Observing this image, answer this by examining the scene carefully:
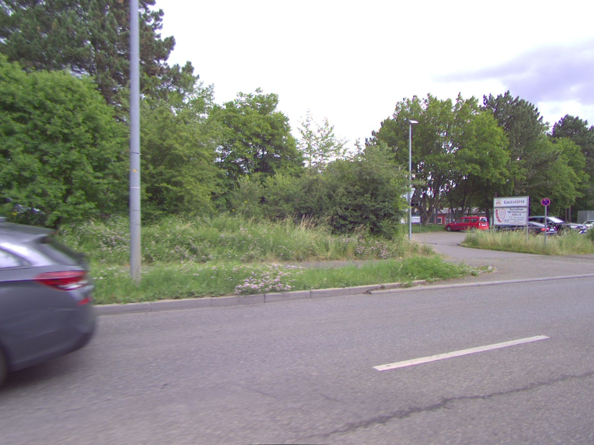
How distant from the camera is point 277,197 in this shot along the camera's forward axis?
16.8m

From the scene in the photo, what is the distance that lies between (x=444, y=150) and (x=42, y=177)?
118ft

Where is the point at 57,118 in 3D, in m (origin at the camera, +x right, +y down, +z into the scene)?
(-6.71, -2.78, 10.08)

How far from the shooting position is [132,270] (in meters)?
3.41

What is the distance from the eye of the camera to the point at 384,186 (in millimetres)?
16042

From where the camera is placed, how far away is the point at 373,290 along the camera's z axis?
796 cm

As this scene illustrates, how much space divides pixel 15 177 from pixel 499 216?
24.7m

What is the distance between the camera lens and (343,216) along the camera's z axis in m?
16.0

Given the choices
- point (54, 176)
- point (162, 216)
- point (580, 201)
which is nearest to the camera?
point (54, 176)

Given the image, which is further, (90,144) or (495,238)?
(495,238)

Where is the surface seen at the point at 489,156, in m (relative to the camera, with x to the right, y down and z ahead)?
(19.38, -6.38, 37.31)

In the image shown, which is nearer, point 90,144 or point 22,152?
point 22,152

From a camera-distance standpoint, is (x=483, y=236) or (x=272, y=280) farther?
(x=483, y=236)

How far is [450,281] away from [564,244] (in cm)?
1661

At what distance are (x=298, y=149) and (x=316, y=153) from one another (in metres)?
1.75

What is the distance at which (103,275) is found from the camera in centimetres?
324

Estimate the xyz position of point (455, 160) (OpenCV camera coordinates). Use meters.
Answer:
(15.41, -5.79, 35.94)

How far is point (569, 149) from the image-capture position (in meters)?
49.9

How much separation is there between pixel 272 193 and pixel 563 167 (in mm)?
42468

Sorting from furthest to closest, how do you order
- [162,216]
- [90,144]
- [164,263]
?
[162,216] → [90,144] → [164,263]

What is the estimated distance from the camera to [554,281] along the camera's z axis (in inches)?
393

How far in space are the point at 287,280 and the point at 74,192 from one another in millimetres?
7264

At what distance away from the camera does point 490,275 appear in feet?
34.6
